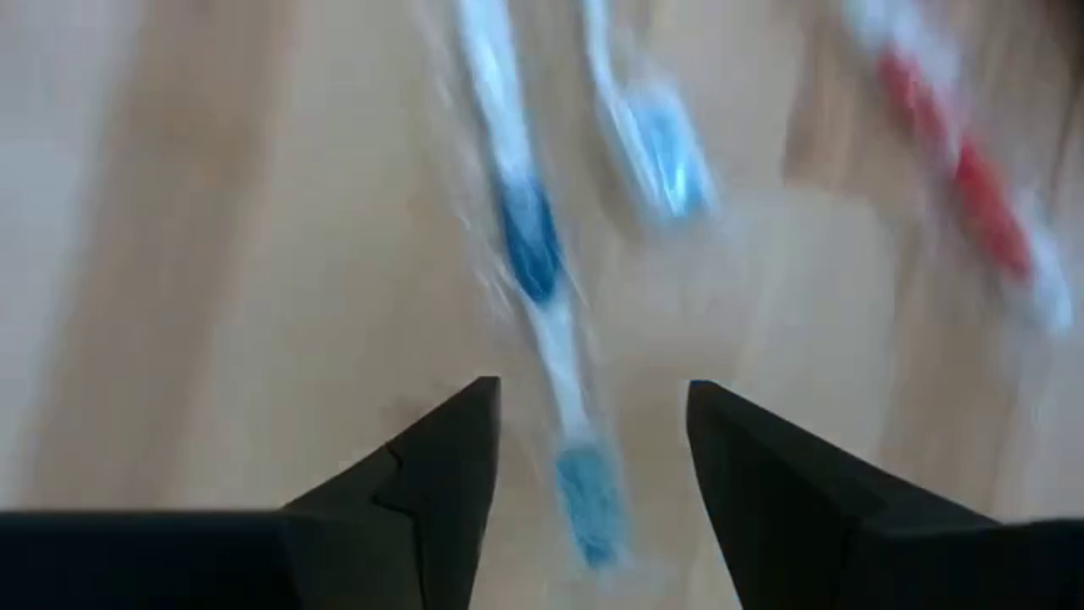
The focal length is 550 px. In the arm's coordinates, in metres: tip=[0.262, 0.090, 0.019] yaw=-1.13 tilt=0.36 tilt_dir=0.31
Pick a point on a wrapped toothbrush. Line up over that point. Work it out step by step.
Wrapped toothbrush: pixel (541, 322)
Where the gripper would land: (575, 379)
Error right in the picture: about -0.008 m
Error up in the picture: about 0.015 m
Picture right, in the arm's axes = (cos(yaw), sin(yaw)) = (cos(-1.13), sin(-1.13)) = (0.427, -0.904)
Picture up, in the arm's axes = (-sin(yaw), cos(yaw)) = (0.904, 0.427)
Move = error right * picture right + error up * picture up = -0.008 * (0.427, -0.904) + 0.015 * (0.904, 0.427) = (0.010, 0.014) m
Goal = tip + move = (0.262, 0.090) + (0.010, 0.014) = (0.272, 0.104) m
Length of the move = sqrt(0.010^2 + 0.014^2) = 0.017 m
Lined up already (within 0.02 m)? 0.017 < 0.02, so yes
